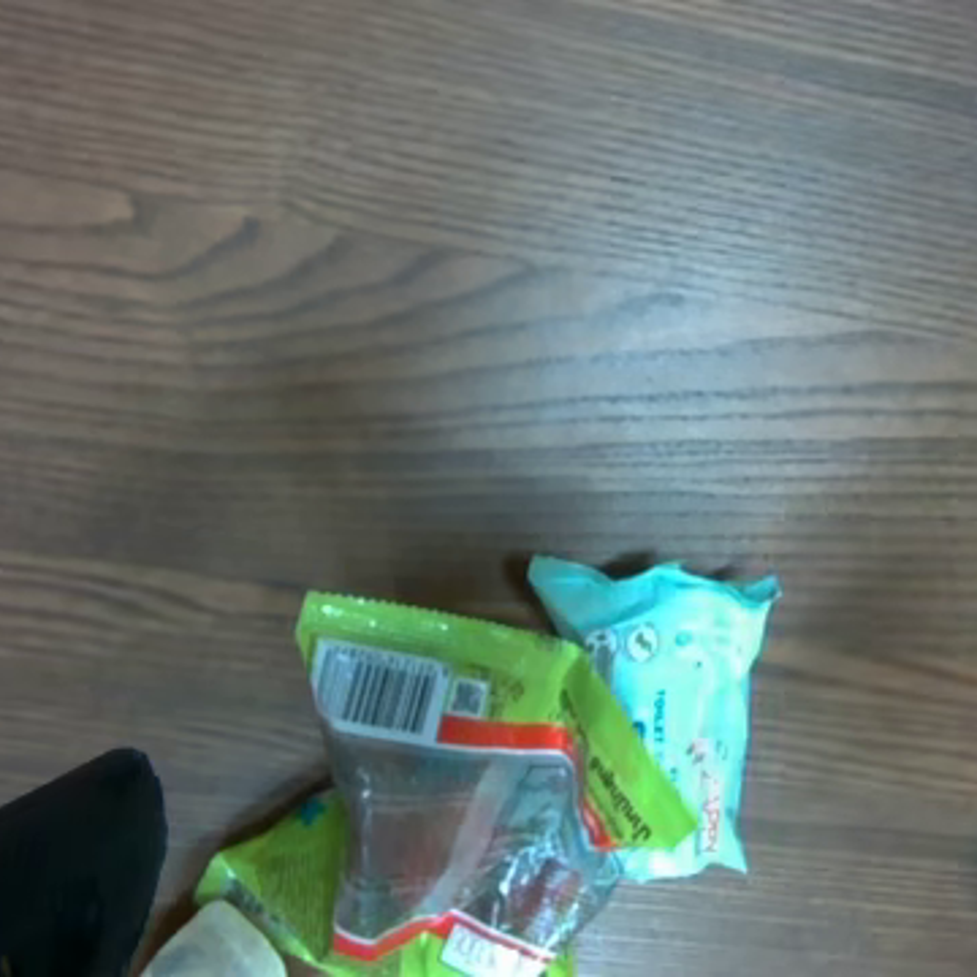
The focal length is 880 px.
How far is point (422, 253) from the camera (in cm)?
30.2
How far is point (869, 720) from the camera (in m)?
0.344
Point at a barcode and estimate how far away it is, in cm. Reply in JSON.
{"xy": [378, 687], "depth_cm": 24.4}
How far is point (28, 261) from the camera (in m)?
0.285
